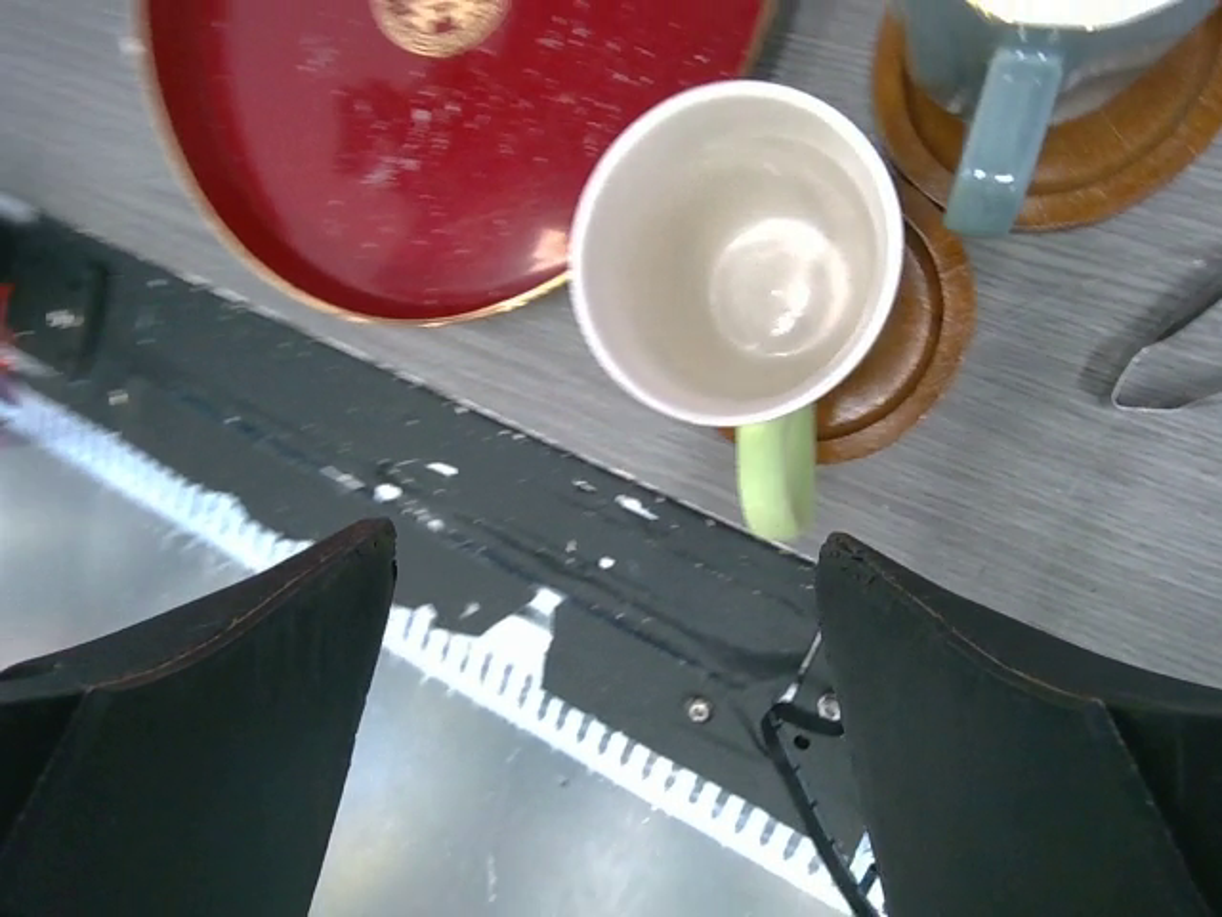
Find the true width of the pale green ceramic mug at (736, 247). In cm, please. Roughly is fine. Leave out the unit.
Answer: 8
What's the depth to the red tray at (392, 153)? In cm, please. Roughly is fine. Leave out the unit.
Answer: 33
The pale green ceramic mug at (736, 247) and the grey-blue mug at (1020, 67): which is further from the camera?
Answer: pale green ceramic mug
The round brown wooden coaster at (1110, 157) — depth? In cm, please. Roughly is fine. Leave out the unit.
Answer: 23
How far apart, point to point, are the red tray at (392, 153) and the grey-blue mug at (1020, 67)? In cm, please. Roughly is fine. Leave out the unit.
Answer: 26
